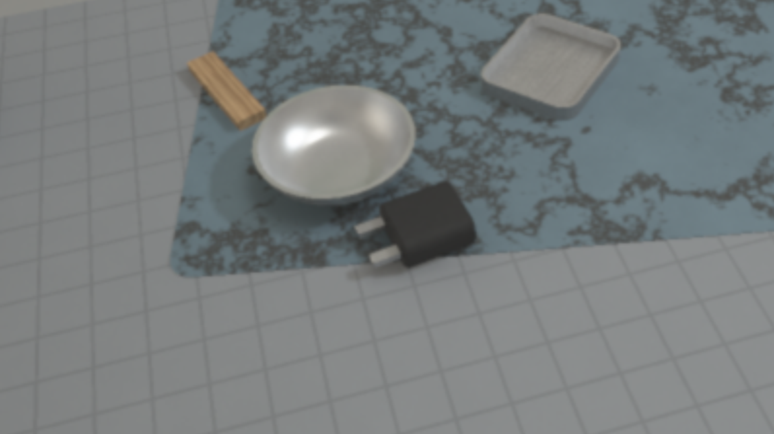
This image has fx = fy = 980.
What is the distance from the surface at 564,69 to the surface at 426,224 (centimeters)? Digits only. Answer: 17
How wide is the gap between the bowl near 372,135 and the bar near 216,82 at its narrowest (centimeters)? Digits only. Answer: 3
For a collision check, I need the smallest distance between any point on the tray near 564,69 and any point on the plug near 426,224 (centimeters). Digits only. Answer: 9
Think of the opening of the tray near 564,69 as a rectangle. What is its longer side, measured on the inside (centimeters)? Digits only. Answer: 7
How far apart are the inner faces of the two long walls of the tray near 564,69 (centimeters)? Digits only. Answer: 6
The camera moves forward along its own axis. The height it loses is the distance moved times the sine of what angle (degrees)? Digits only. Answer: 48
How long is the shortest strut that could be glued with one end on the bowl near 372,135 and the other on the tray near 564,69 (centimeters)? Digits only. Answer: 6
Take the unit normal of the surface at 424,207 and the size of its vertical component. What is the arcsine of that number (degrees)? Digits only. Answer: 90
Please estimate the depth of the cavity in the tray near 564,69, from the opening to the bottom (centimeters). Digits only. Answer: 1
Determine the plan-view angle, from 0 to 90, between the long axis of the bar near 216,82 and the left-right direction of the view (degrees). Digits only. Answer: 57
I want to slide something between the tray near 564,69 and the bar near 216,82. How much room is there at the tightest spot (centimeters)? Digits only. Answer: 13
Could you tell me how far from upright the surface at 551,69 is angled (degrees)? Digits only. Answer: 90
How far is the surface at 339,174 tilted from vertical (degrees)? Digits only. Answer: 90
